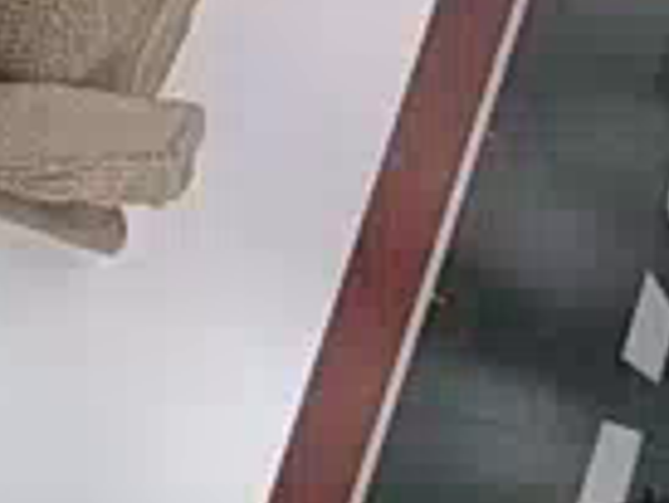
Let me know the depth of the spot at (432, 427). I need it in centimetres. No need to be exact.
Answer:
362
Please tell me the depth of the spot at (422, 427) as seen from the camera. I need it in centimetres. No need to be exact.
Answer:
351
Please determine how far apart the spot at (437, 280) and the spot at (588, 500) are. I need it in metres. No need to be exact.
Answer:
4.20
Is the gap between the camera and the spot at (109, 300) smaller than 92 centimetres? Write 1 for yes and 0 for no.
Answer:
1
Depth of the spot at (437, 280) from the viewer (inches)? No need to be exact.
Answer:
128
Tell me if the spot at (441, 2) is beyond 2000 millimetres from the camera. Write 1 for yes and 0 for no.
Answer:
1
